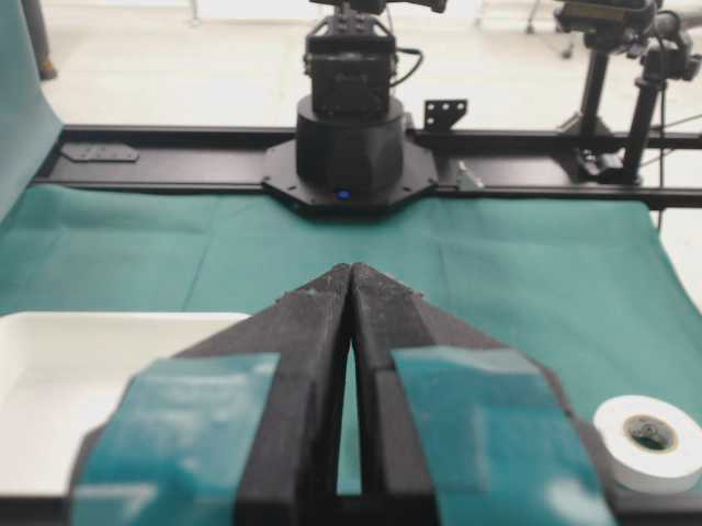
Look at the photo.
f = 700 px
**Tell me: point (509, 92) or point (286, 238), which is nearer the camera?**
Point (286, 238).

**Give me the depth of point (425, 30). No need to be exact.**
417 cm.

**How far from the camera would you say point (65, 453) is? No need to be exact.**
49 cm.

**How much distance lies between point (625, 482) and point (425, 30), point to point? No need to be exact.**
400 cm.

